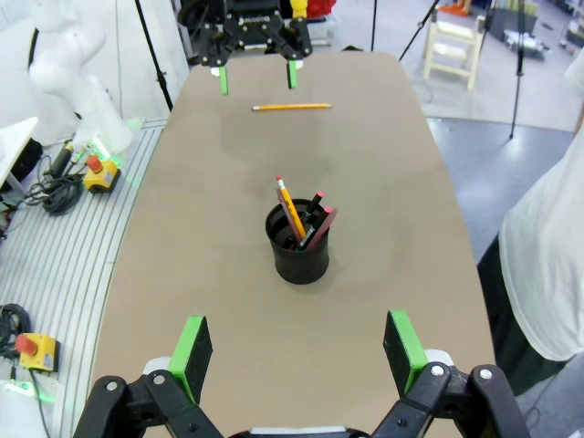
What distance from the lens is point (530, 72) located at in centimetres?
251.9

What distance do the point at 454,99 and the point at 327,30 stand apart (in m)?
1.392

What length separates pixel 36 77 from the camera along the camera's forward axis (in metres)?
0.556

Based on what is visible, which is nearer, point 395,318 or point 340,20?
point 395,318

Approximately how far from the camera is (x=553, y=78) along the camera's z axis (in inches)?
97.55

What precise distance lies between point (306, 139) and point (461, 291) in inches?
16.30

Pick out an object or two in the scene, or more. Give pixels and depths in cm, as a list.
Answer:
- holder (300, 255): 41.1 cm
- loose pencil (292, 107): 71.9 cm

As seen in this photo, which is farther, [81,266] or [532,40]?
[532,40]

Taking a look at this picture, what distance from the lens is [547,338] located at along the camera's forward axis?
0.446 metres

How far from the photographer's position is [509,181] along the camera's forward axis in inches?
69.31

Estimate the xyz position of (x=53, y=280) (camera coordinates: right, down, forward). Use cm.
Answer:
(-59.6, 12.7, 66.9)

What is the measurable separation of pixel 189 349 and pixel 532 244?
22.77 inches

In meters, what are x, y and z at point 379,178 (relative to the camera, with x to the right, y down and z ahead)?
(0.158, -0.093, 0.586)

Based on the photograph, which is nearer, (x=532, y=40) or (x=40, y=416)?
(x=40, y=416)

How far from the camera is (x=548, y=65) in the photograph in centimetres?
266.3

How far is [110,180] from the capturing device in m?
0.799

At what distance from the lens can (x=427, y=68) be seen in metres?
2.366
